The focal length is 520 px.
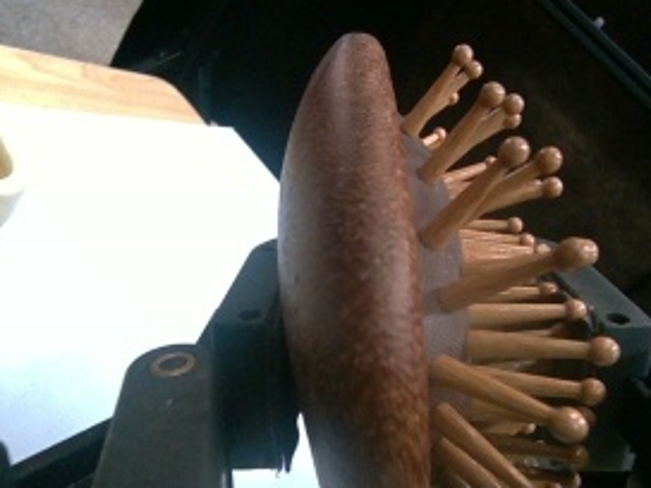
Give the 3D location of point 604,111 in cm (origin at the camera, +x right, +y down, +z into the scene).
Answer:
(54.4, -25.9, 98.2)

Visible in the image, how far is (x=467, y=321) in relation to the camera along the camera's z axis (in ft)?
0.275

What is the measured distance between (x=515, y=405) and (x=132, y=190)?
0.352 meters

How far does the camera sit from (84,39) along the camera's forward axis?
1.732 meters

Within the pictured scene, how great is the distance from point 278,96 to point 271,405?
1395 millimetres

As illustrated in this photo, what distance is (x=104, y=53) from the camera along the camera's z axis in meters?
1.753

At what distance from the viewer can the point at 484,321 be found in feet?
0.277

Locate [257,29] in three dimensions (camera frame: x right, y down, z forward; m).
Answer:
(-0.178, -0.568, 1.412)

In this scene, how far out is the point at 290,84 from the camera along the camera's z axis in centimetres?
138.1

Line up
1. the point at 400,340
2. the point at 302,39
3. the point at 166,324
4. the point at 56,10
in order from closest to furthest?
the point at 400,340 → the point at 166,324 → the point at 302,39 → the point at 56,10

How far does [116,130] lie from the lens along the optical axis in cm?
41.6

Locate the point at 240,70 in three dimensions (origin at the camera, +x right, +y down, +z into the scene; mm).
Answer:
(-228, -472, 1450)

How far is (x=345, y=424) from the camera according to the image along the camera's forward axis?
6.5 centimetres

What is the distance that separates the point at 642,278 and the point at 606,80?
1.295 ft

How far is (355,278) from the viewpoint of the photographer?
0.066 meters

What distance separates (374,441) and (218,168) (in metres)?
0.430

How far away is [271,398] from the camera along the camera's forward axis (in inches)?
3.12

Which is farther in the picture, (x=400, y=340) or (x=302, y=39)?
(x=302, y=39)

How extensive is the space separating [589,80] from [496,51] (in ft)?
0.662

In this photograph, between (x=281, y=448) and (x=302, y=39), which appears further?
(x=302, y=39)

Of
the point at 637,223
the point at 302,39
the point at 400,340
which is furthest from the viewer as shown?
the point at 302,39

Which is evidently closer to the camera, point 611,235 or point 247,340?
point 247,340

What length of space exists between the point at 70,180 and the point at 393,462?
33.9cm
